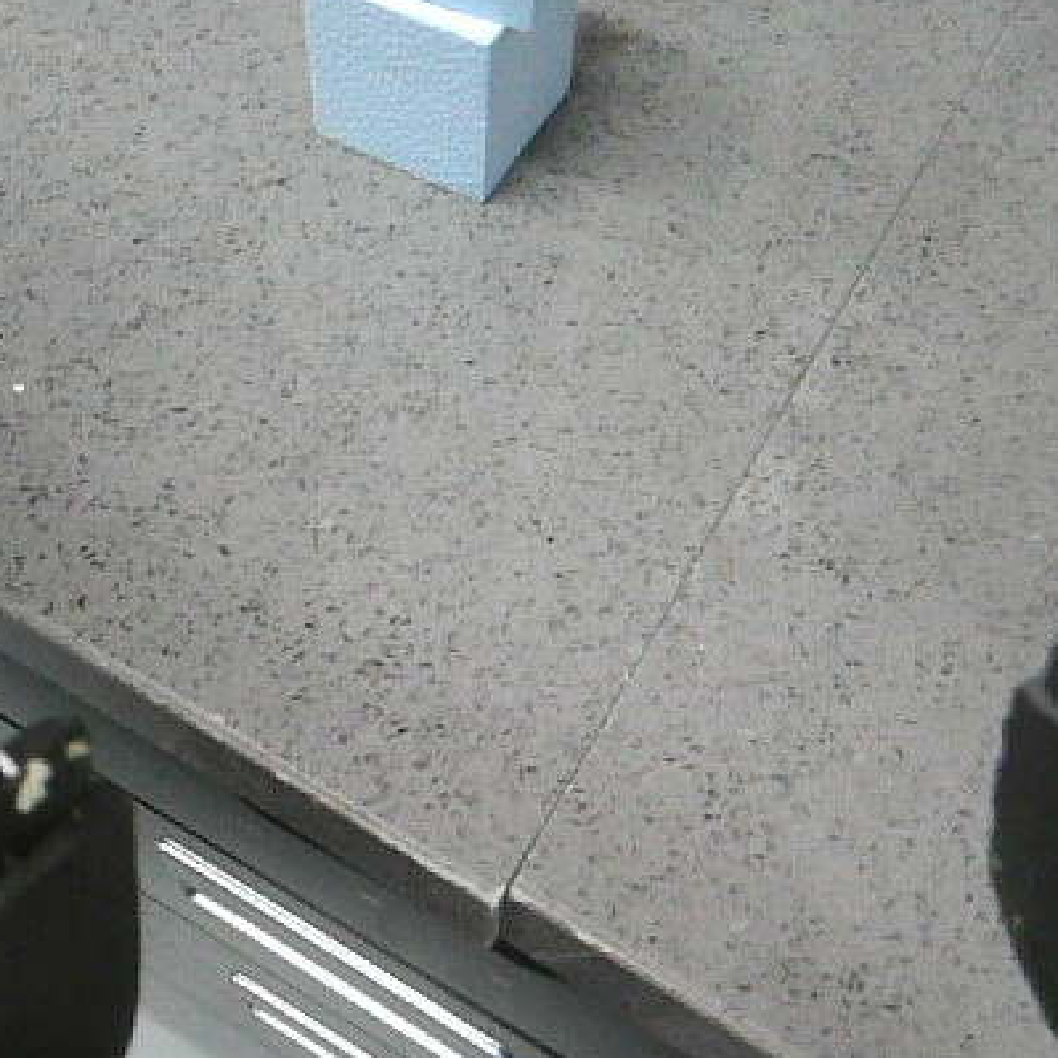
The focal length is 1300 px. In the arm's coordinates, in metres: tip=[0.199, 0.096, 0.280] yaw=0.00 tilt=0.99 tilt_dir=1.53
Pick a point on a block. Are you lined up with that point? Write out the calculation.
Block: at (438, 91)
Going straight down, the gripper lands: below the image
Error right in the image ≈ -0.021 m
Error up in the image ≈ 0.256 m
Image right, in the arm's axes = (cos(yaw), sin(yaw)) = (cos(0.00), sin(0.00)) = (1.000, 0.000)
Image up, in the arm's axes = (-sin(yaw), cos(yaw)) = (0.000, 1.000)
Move = error right × image right + error up × image up = -0.021 × (1.000, 0.000) + 0.256 × (0.000, 1.000) = (-0.021, 0.256) m
Target = tip + move = (0.199, 0.096) + (-0.021, 0.256) = (0.178, 0.352) m
Length of the move = √((-0.021)² + 0.256²) = 0.257 m
Lined up (within 0.02 m)? 0.257 ≥ 0.02, so no
